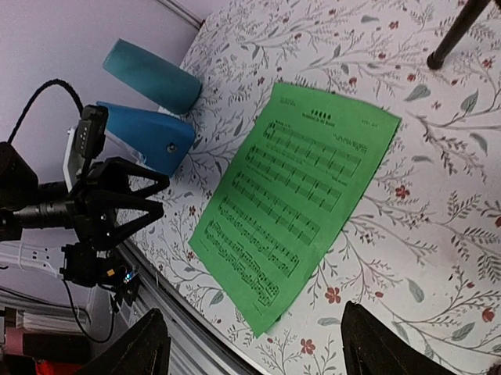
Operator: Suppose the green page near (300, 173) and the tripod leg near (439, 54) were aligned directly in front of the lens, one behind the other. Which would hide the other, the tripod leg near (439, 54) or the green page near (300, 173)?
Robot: the tripod leg
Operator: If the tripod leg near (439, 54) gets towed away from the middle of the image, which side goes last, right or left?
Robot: left
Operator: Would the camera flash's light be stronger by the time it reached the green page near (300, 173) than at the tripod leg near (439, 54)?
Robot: no
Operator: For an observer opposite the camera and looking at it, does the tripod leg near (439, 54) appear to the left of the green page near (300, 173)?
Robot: yes
